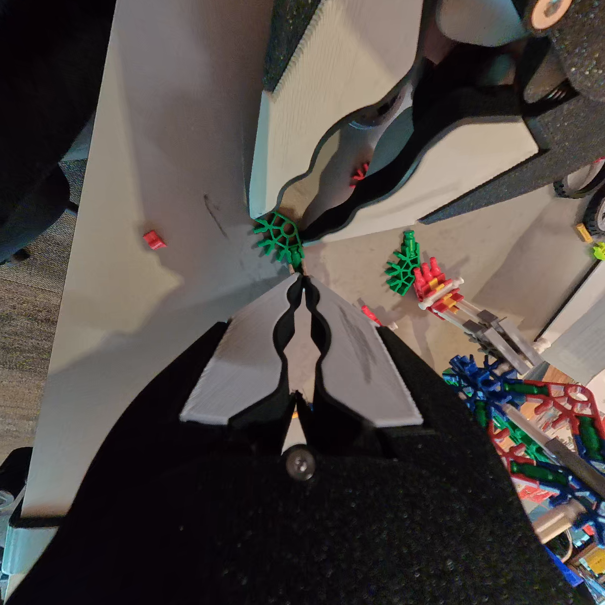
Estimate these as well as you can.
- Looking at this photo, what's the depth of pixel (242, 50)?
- 11 centimetres
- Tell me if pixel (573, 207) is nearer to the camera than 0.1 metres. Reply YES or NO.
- NO
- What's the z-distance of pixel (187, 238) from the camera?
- 14 centimetres
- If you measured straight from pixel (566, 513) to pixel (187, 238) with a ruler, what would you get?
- 20 centimetres
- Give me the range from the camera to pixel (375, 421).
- 6 centimetres
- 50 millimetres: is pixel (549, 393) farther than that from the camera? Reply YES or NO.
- YES
